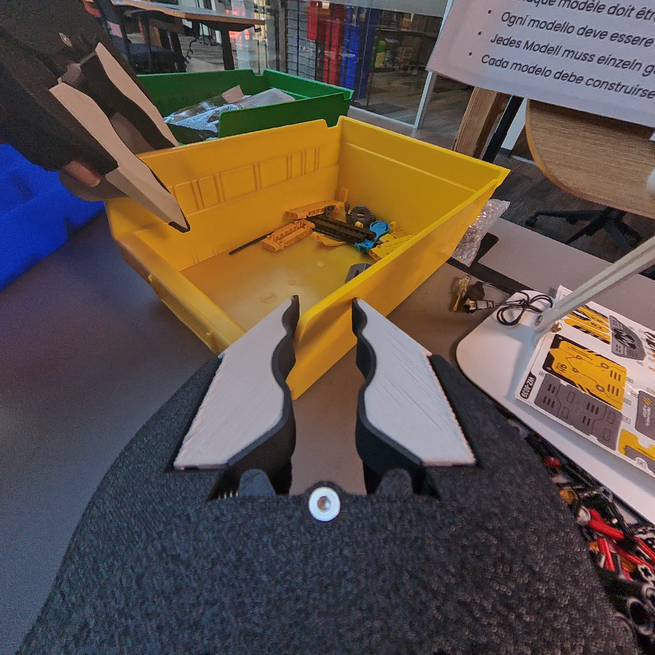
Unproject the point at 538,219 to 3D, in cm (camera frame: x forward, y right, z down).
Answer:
(203.1, 155.7, -80.1)

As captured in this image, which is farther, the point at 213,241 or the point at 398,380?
the point at 213,241

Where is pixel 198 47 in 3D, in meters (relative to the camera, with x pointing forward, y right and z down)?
(4.736, -2.220, -4.818)

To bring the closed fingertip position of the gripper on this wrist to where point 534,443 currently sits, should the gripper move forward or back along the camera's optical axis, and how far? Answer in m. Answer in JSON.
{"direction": "forward", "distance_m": 0.038}

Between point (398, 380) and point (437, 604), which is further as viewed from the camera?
point (398, 380)

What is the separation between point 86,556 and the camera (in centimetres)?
4.8

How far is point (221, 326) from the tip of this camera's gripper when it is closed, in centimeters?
6.5

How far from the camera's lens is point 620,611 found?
0.087 m

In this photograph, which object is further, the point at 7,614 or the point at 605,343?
the point at 605,343

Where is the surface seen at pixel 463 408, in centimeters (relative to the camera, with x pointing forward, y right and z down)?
(7.6, 3.7, 2.2)

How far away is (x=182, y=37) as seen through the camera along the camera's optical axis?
12.038 ft

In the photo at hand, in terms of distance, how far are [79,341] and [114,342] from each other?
2.5 cm

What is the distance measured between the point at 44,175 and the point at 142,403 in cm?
24.6

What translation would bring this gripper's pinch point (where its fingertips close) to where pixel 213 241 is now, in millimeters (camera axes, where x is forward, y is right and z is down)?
(134, -119, -75)

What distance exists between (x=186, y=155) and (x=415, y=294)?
244 millimetres

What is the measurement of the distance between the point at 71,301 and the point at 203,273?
111mm

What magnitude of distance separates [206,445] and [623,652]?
0.079 meters

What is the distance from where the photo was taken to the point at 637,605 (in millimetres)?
83

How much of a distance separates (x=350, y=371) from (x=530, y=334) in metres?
0.180

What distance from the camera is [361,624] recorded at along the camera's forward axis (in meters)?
0.039

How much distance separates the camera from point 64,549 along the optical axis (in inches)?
5.41

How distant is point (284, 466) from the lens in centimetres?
16.9

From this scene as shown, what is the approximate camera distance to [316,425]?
7.48 inches

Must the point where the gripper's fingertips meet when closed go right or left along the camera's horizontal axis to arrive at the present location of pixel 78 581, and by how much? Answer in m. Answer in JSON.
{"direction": "left", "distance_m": 0.041}

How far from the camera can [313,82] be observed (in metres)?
0.490

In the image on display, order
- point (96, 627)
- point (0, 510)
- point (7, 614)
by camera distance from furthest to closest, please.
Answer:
point (0, 510) → point (7, 614) → point (96, 627)

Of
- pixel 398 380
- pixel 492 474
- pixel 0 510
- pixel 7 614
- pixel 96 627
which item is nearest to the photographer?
pixel 96 627
